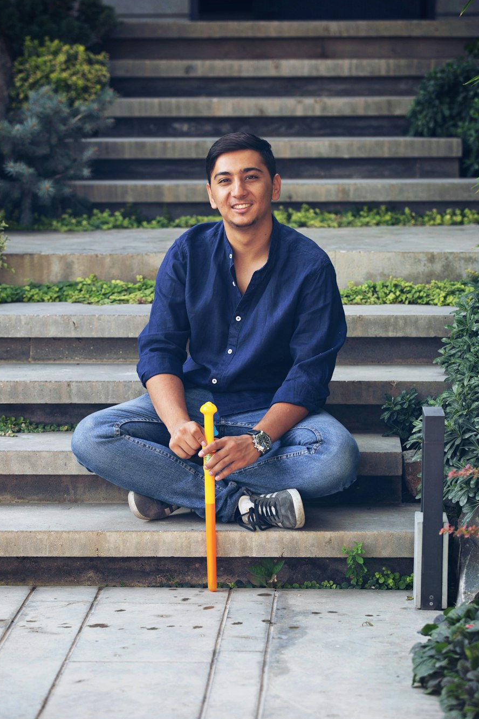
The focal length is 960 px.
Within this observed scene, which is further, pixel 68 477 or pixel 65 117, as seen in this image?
pixel 65 117

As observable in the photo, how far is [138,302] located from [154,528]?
5.25 feet

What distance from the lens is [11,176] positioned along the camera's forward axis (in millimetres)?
5974

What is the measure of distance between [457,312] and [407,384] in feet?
1.23

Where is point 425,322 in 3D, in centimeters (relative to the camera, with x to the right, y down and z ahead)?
(84, -17, 437)

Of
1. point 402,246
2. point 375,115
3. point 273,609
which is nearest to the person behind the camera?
point 273,609

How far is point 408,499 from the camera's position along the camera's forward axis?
3849 mm

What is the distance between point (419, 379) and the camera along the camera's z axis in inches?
161

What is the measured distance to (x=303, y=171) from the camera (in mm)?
6853

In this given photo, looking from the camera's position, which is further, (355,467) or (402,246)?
(402,246)

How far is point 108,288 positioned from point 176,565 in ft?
6.10

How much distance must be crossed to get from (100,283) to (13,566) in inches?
74.7

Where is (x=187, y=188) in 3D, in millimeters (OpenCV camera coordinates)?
(-342, -1124, 6319)

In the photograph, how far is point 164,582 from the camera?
11.5 ft

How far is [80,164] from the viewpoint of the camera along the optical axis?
6121mm

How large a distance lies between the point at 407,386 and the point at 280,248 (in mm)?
862

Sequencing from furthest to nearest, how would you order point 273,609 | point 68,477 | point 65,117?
point 65,117 > point 68,477 > point 273,609

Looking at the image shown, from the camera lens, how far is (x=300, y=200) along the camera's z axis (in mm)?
6366

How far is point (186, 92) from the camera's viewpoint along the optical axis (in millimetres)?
7708

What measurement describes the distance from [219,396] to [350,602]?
2.97ft

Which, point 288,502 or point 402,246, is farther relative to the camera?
point 402,246

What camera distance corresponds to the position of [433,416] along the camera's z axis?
308cm

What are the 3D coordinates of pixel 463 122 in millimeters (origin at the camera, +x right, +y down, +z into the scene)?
(1570, -1662, 6763)
